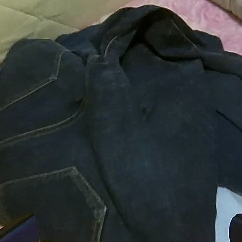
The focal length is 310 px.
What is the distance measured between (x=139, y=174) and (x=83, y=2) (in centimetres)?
53.6

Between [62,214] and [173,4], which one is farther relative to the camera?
[173,4]

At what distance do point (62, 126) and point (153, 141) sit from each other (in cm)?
10.6

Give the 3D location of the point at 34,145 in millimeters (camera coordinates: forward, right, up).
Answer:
(351, -102, -27)

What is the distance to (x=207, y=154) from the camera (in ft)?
1.12

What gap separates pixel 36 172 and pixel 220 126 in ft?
0.72

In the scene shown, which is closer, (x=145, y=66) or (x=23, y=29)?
(x=145, y=66)

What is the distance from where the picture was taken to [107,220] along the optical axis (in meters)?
0.28

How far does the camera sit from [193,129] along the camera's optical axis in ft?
1.16

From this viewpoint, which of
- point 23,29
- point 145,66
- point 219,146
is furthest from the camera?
point 23,29

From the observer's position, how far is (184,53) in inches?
16.04

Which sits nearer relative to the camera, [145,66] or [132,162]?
[132,162]

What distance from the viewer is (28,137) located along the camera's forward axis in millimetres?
361

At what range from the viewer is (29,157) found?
1.130 feet

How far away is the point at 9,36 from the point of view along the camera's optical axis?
63.8 cm

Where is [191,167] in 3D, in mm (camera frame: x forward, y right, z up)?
(336, 79, -52)

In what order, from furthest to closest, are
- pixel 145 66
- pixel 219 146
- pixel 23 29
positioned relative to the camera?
pixel 23 29 → pixel 145 66 → pixel 219 146

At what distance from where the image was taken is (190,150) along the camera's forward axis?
34.2cm

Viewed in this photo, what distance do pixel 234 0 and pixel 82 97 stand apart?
17.21 inches

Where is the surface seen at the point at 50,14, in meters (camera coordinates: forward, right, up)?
(0.666, -0.161, 0.245)

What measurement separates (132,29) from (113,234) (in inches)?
10.52

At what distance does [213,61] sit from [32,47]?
27.9 cm

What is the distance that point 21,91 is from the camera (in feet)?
1.33
